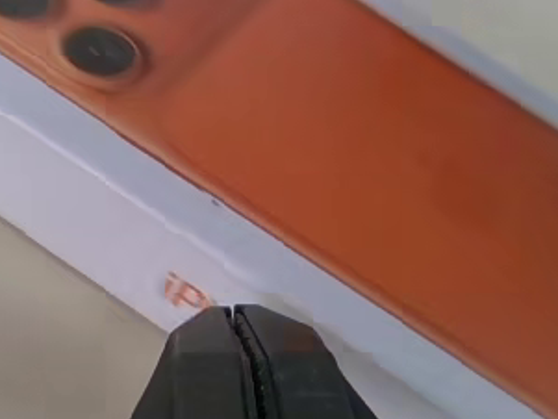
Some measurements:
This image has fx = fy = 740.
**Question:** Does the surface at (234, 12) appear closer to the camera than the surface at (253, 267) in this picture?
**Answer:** No.

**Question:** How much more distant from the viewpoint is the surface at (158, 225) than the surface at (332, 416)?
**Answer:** ~3.9 cm.

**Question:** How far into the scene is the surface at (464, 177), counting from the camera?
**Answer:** ~13.5 cm.

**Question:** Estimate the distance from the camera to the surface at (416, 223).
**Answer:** ~12.2 cm.

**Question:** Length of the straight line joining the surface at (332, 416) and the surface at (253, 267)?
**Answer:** ~3.9 cm.

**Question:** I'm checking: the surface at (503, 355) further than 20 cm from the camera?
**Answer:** No.

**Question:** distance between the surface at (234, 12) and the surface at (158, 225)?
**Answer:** ~5.5 cm.

